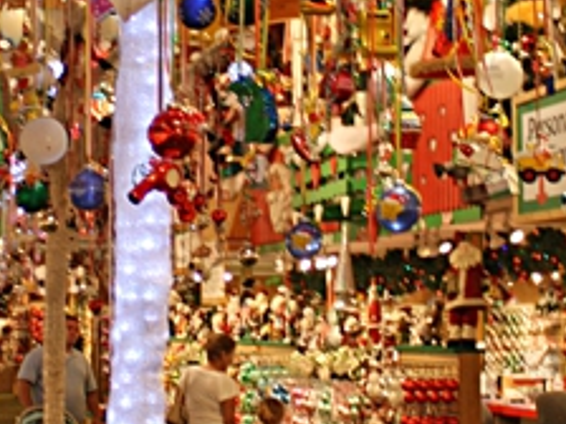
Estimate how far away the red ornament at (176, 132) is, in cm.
363.9
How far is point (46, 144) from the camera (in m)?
4.363
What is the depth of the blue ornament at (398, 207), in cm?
493.0
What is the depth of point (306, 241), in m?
6.051
